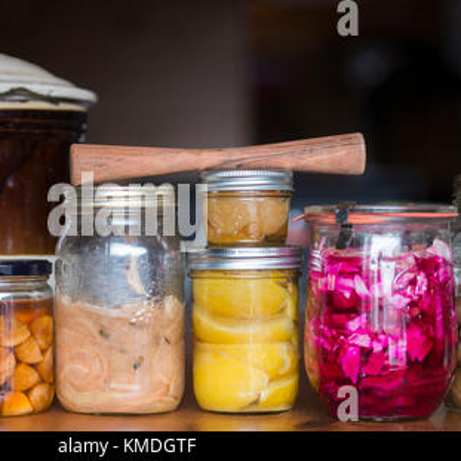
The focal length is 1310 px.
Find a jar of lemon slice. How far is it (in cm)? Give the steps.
Position in the image: (245, 328)
Opposite edges: (245, 412), (246, 248)
Apparent span = √((246 - 245)² + (412 - 248)²) = 164 px
Actual span ≈ 12.4 cm
Depth = focal length · actual span / apparent span = 1310 · 12.4 / 164 = 99.0 cm
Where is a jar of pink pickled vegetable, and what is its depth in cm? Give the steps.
Position in the image: (380, 310)
Opposite edges: (380, 206), (381, 420)
Apparent span = √((381 - 380)² + (420 - 206)²) = 214 px
Actual span ≈ 15.7 cm
Depth = focal length · actual span / apparent span = 1310 · 15.7 / 214 = 96.1 cm
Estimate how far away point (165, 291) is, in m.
1.009
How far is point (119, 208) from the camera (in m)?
1.003
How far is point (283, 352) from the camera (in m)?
0.992
